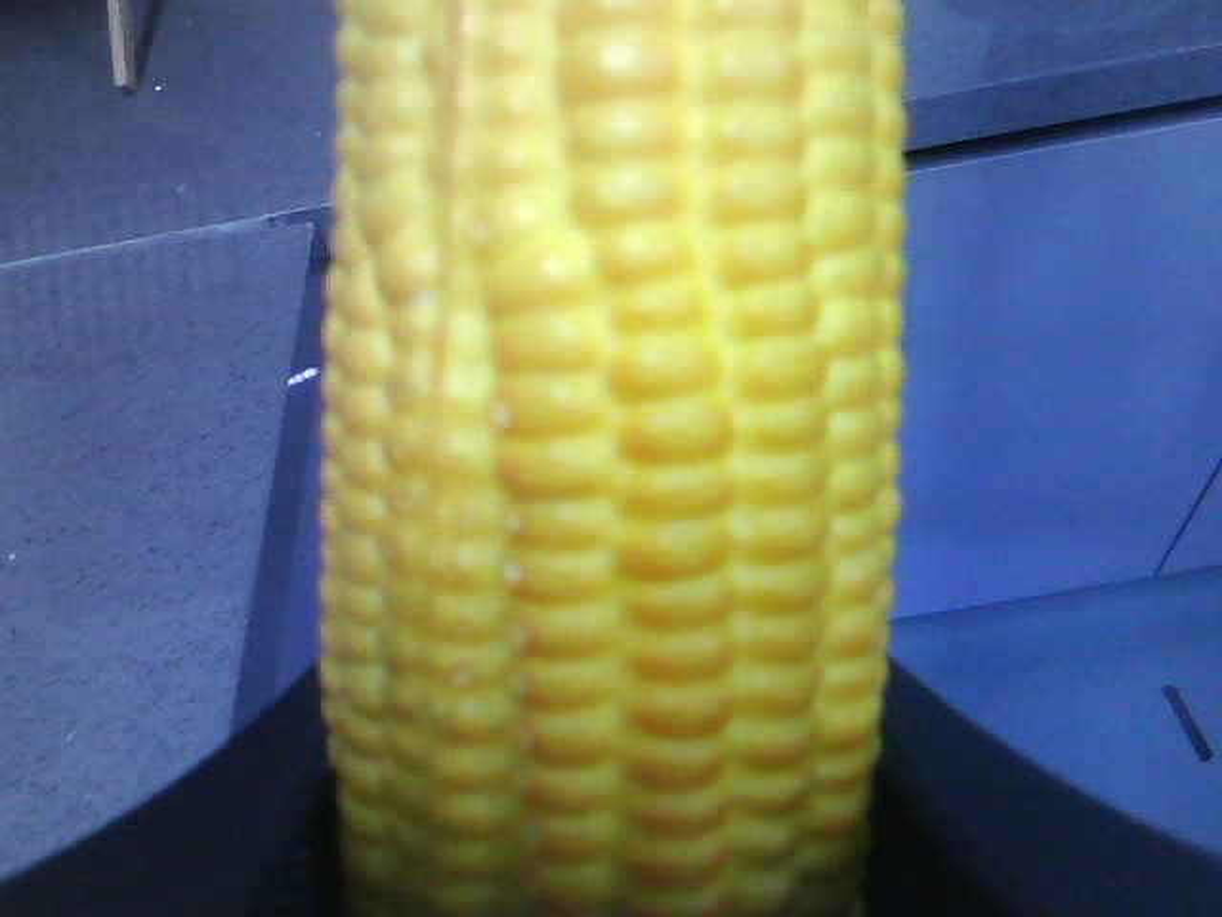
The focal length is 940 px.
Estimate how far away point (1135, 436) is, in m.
0.949
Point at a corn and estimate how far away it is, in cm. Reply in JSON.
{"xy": [611, 497], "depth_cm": 7.2}
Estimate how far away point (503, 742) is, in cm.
7.5
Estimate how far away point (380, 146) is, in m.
0.074
